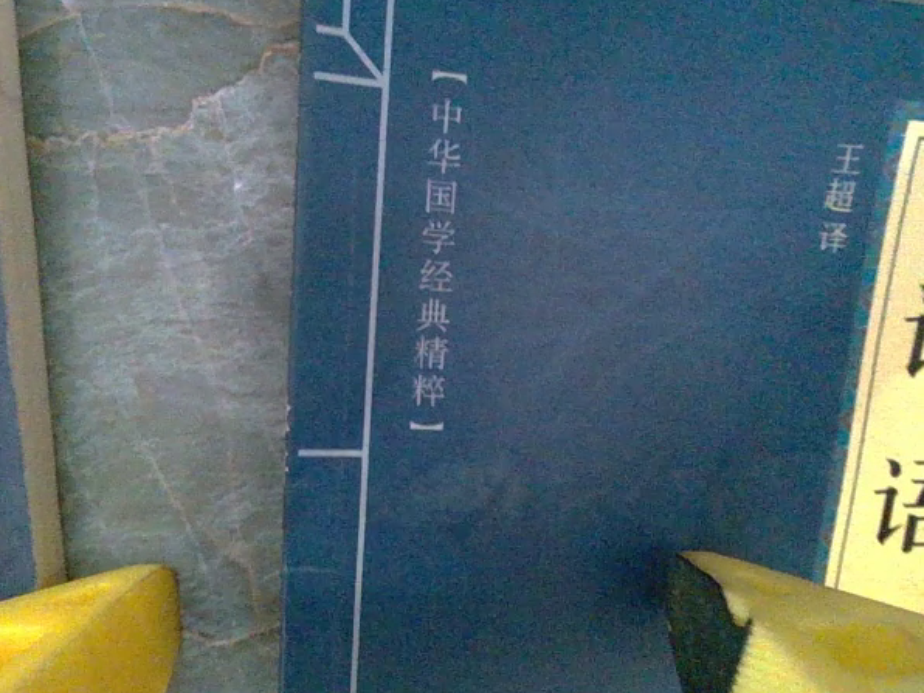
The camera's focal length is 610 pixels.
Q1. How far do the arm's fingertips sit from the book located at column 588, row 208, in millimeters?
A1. 61 millimeters away.

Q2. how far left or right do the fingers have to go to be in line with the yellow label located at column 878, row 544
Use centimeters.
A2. I'd say 7.5 centimeters right.

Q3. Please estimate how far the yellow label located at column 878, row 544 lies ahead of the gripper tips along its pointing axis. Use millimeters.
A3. Something like 9 millimeters.

